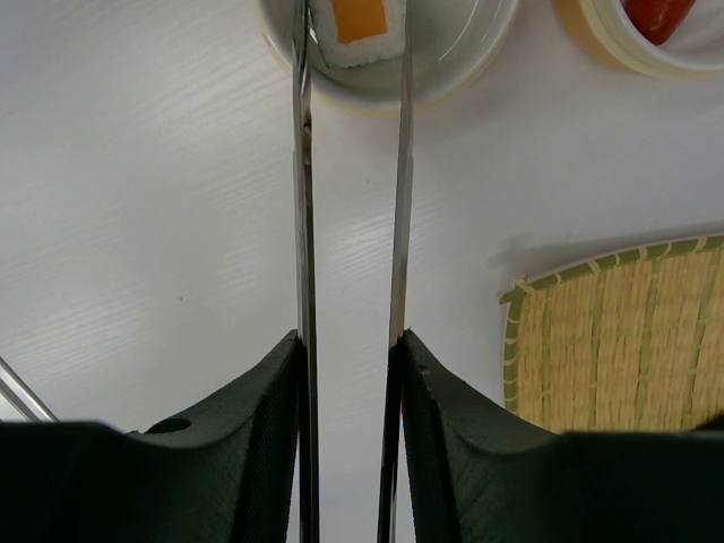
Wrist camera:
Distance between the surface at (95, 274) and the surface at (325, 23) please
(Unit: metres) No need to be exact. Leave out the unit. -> 0.22
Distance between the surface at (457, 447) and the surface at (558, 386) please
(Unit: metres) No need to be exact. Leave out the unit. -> 0.29
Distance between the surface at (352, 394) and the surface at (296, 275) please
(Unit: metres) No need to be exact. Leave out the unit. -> 0.10
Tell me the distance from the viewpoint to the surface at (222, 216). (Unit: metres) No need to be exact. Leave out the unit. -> 0.27
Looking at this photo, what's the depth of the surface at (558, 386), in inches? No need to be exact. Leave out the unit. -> 12
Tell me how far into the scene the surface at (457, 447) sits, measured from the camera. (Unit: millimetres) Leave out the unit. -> 64
